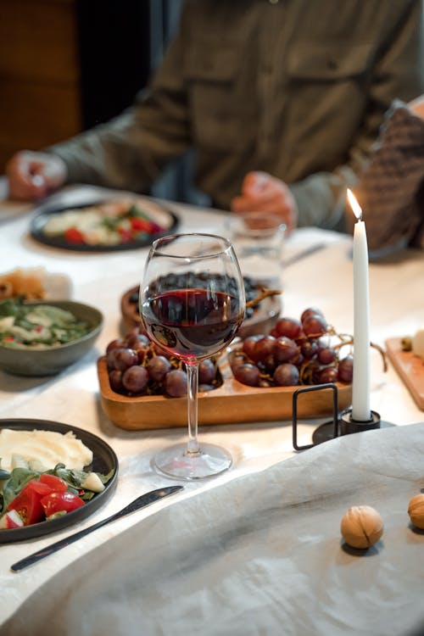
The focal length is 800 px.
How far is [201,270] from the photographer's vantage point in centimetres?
89

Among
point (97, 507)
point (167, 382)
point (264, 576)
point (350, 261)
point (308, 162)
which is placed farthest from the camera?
point (308, 162)

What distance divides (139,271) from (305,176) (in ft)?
3.38

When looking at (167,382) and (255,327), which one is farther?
(255,327)

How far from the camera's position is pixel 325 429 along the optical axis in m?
1.00

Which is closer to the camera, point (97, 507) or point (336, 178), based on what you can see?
point (97, 507)

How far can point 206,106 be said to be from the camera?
2.62 meters

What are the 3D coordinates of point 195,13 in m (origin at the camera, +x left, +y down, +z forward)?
(0.05, -0.99, 2.62)

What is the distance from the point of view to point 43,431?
98 cm

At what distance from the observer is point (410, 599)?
0.66 metres

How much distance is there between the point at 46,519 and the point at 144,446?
0.68 feet

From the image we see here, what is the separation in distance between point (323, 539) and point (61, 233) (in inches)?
48.7

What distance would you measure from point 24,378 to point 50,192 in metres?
1.10

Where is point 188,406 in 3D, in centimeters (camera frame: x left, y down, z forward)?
(3, 10, 93)

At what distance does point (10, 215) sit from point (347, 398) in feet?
4.05

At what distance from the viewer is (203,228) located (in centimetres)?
191

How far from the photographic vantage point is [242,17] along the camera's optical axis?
2.52 metres

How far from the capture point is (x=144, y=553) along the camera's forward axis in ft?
2.31

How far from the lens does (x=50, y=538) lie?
0.81 m

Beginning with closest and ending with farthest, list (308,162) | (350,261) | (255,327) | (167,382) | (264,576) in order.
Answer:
1. (264,576)
2. (167,382)
3. (255,327)
4. (350,261)
5. (308,162)

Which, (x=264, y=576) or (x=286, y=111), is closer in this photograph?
(x=264, y=576)

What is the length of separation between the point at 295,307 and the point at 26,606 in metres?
0.90

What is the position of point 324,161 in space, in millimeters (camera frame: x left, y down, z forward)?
(-347, -484, 2479)
